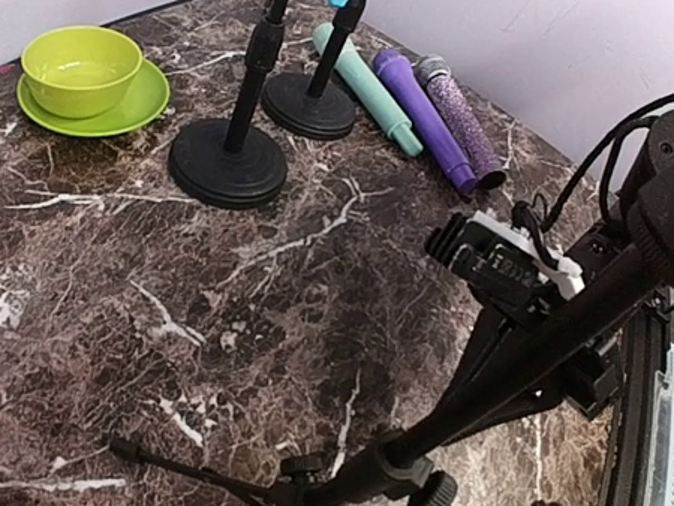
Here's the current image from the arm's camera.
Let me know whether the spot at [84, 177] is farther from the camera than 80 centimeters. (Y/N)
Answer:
N
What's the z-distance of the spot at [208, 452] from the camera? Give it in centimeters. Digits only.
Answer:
29.4
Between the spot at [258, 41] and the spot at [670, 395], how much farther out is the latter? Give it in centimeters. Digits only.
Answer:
12.8
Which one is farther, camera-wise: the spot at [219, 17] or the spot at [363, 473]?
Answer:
spot at [219, 17]
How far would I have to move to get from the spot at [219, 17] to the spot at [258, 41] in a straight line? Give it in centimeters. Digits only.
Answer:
34.4
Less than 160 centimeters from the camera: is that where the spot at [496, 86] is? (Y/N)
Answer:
Y
